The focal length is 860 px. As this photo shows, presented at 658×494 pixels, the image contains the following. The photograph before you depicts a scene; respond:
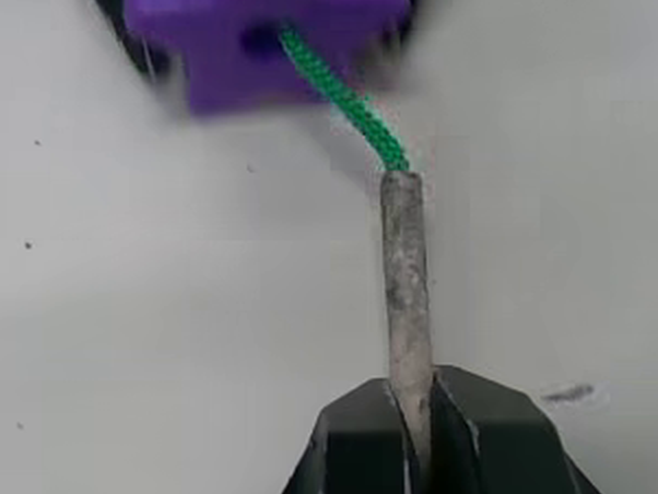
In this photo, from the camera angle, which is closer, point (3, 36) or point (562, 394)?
point (562, 394)

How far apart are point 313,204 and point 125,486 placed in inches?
1.67

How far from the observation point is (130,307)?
0.351ft

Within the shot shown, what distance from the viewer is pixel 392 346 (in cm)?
10.1

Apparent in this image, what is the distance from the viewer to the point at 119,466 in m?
0.098

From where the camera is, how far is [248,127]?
11.8cm

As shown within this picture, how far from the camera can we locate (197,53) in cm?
10.5

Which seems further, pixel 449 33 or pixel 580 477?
pixel 449 33

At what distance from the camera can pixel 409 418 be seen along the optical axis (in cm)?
9.7

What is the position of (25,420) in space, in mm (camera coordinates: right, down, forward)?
(-36, 21, 101)

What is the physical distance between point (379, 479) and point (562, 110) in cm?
6.6

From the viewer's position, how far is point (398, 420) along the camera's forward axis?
0.085 meters

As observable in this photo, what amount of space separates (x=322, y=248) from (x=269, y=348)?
1.5 cm

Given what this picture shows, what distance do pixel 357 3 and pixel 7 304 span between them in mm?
56

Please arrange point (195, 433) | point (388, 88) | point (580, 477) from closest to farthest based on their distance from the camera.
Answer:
point (580, 477)
point (195, 433)
point (388, 88)

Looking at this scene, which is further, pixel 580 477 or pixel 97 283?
pixel 97 283

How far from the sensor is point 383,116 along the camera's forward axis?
11.8 centimetres

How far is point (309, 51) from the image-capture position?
106 mm

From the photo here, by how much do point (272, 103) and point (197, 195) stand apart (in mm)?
16

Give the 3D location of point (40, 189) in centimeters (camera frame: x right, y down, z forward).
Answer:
(-3.8, -0.8, 11.4)

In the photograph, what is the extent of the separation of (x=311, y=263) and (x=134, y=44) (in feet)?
0.127

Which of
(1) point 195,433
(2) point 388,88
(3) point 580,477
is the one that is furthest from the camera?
(2) point 388,88

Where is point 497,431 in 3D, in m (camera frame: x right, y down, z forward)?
(0.015, 0.017, 0.077)
